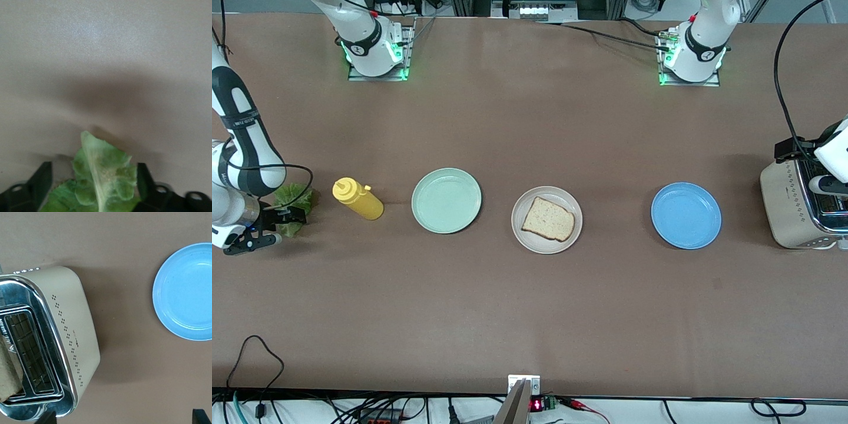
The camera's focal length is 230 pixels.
Please report the left/right offset of the toaster at x=71, y=332 from the gripper. I need it in cm.

left by 10.8 centimeters

Along the gripper's pointing direction, how far is the fingertip plane from the toaster at x=71, y=332? I need it in cm.

roughly 22.9 centimeters

